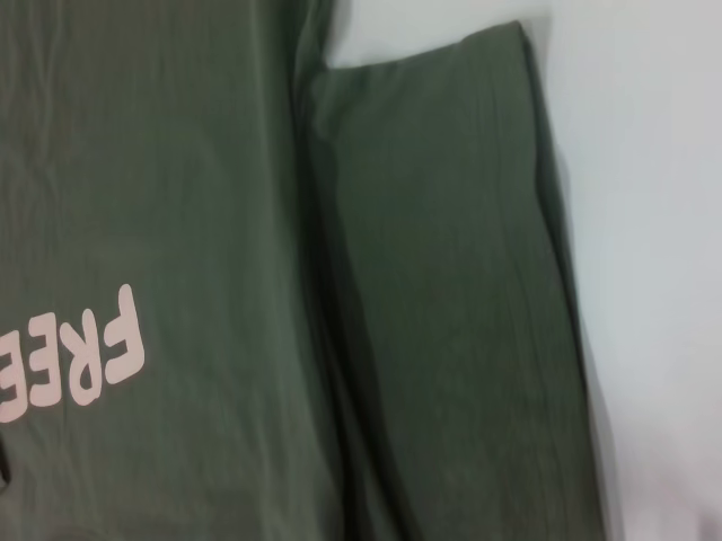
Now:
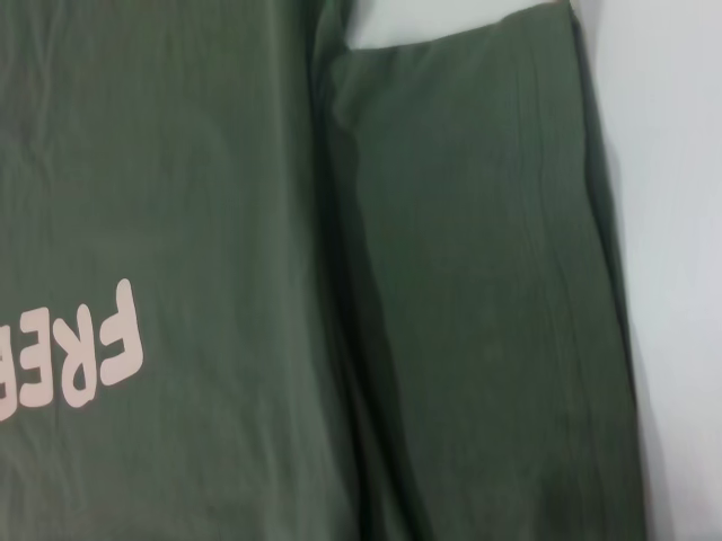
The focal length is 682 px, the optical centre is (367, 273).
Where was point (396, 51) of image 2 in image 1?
[368, 69]
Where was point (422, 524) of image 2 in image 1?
[401, 502]
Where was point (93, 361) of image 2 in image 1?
[98, 361]
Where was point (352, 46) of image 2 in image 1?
[330, 65]
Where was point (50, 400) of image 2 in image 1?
[58, 399]
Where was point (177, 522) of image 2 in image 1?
[180, 509]
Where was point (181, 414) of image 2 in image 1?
[181, 409]
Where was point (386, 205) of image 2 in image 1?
[363, 211]
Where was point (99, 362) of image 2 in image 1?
[104, 362]
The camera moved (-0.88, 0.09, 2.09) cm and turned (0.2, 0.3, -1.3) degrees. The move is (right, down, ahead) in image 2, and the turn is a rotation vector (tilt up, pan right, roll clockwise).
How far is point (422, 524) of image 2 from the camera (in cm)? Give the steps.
Same point in image 1: (401, 502)
Lens distortion: small
Without the rotation = (401, 502) rotated by (-0.2, -0.3, 1.3) degrees = (392, 505)
Parallax in x = 392 - 422 = -30 px
Pixels from centre = 392 - 367 = 25 px
Depth = (focal length * move right - pixels from centre * move ahead) / parallax = (682 * (-0.88) - 25 * 2.09) / (-30) = (-600.16 - 52.25) / (-30) = -652.41 / (-30) = 21.7 cm
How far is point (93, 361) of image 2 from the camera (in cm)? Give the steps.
Same point in image 1: (98, 361)
Lens distortion: small
Without the rotation = (98, 361) rotated by (-0.2, -0.3, 1.3) degrees = (92, 357)
Parallax in y = 357 - 361 = -4 px, too small to triangulate
Depth ≈ 34.5 cm
